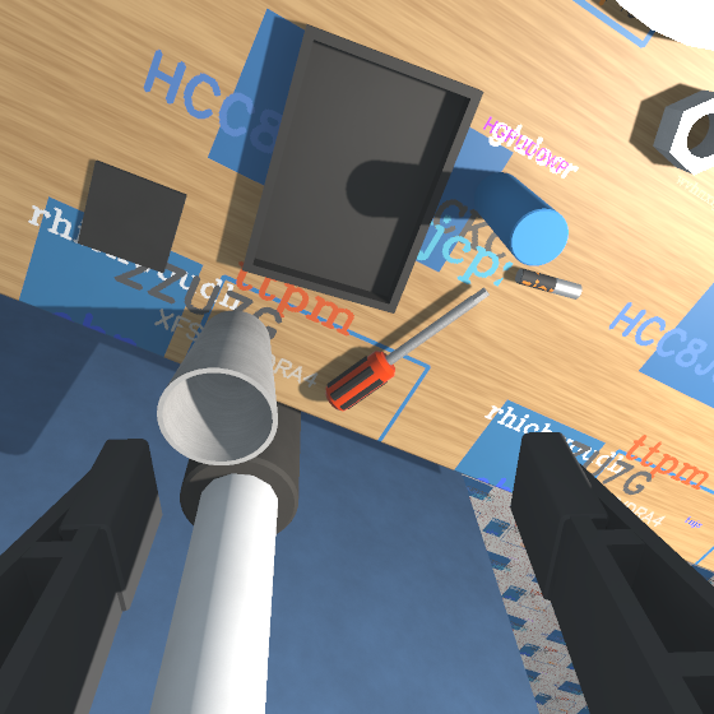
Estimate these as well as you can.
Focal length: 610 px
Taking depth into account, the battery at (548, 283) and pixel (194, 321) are 23.6 centimeters apart.
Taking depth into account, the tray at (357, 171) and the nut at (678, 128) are 18.4 centimeters apart.
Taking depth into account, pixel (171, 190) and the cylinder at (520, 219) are 20.2 centimeters apart.
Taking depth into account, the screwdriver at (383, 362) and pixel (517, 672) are 63.5 centimeters apart.
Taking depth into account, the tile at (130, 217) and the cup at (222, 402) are 12.6 centimeters apart.
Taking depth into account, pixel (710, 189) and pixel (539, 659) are 202.9 centimeters apart.
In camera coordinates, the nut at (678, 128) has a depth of 34.3 centimeters.
